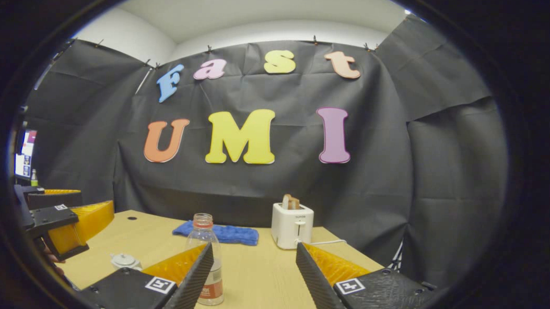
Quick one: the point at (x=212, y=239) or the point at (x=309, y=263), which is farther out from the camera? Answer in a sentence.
Comparing the point at (x=309, y=263) with the point at (x=212, y=239), the object at greater depth is the point at (x=212, y=239).
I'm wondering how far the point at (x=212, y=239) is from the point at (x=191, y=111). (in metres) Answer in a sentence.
Taking depth into account, the point at (x=191, y=111) and the point at (x=212, y=239) are 0.883 m apart.
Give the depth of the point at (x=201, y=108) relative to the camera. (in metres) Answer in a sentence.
Looking through the camera, the point at (x=201, y=108) is about 0.867 m away.
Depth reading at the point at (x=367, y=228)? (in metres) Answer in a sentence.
The point at (x=367, y=228) sits 0.652 m from the camera.
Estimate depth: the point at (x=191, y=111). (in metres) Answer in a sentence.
From the viewpoint of this photo, the point at (x=191, y=111) is 0.870 m away.
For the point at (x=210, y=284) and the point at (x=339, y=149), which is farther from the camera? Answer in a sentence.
Between the point at (x=210, y=284) and the point at (x=339, y=149), the greater distance from the camera belongs to the point at (x=339, y=149).
